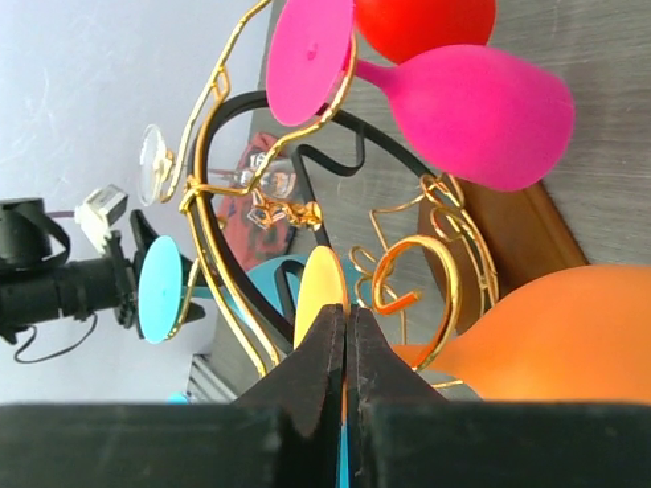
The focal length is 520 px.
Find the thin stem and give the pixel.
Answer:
(428,355)

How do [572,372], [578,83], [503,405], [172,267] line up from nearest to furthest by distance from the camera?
[503,405] < [572,372] < [172,267] < [578,83]

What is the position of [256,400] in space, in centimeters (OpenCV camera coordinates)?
(-1.0, 2.4, 7.9)

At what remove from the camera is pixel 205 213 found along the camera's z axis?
0.944 feet

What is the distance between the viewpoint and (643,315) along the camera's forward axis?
17.3 centimetres

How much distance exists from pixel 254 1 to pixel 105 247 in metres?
0.545

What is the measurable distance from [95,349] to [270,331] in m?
0.725

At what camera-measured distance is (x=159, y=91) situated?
33.67 inches

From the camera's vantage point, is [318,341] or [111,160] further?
[111,160]

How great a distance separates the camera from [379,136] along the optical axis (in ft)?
1.539

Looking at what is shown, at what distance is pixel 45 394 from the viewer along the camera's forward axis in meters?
0.858

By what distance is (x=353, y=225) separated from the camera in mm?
642

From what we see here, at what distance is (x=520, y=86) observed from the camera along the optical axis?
0.938 feet

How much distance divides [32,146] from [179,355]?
429 mm

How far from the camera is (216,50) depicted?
0.891m

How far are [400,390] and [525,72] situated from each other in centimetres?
26.6

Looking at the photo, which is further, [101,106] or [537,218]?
[101,106]

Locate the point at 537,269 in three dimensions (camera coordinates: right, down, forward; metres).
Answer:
(0.175, 0.021, 0.418)
